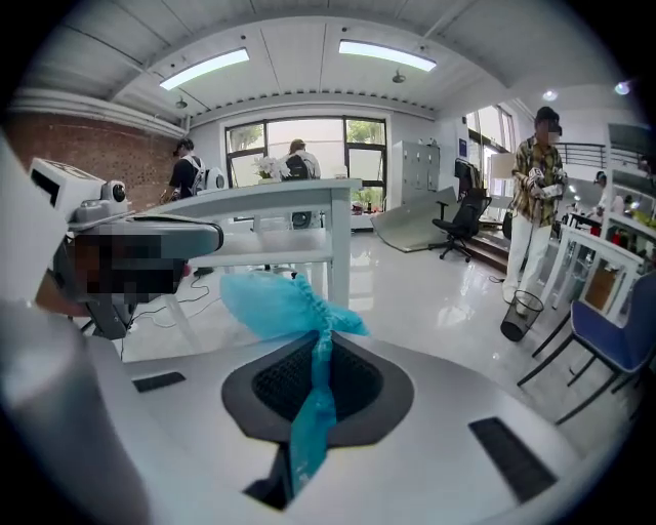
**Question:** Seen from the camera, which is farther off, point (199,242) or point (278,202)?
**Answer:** point (278,202)

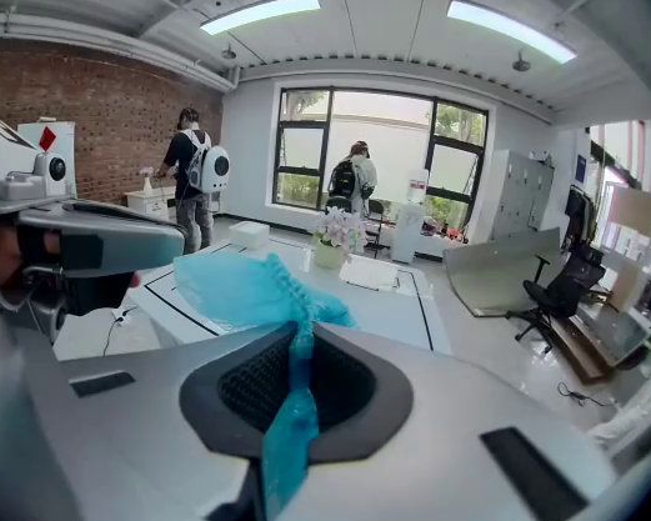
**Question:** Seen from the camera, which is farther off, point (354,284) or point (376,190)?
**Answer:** point (376,190)

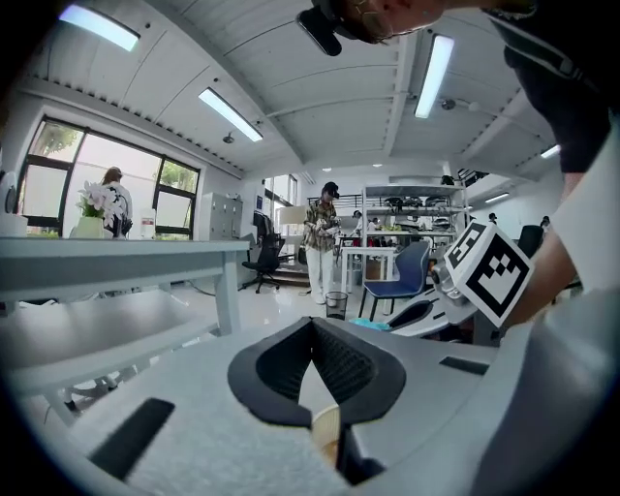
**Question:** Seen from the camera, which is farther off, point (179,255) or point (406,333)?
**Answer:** point (179,255)

